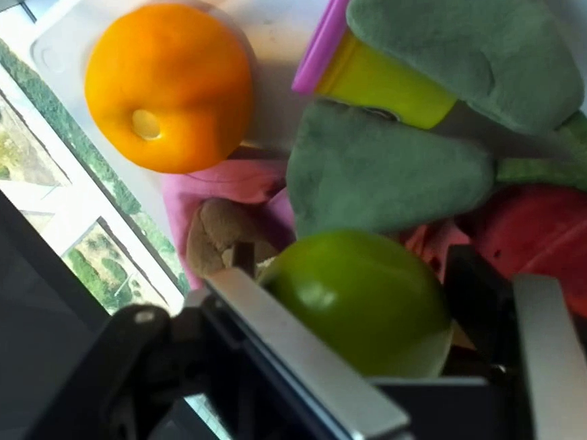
Planning a pinch grasp: is the fruit at pixel column 168, row 70 narrower than the 20 centimetres finger gap?
yes
Which one's further back, the fruit at pixel column 168, row 70 or the red plush? Use a full sentence.
Between the fruit at pixel column 168, row 70 and the red plush, the more distant from the lens is the fruit.
